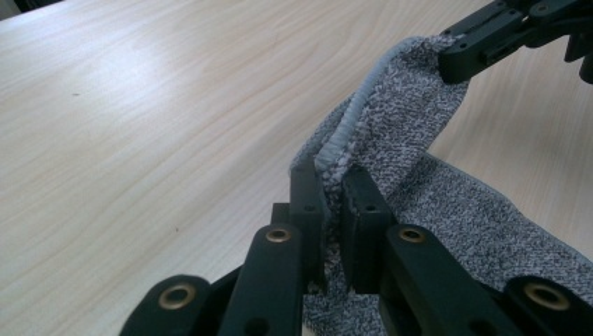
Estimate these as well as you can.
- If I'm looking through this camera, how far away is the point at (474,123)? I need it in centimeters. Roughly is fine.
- The camera is 26 centimeters from the point at (474,123).
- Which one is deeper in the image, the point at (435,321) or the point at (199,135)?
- The point at (199,135) is further.
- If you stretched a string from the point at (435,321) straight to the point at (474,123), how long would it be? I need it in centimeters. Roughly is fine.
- They're about 26 centimeters apart.
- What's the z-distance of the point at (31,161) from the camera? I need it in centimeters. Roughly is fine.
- Around 20 centimeters.
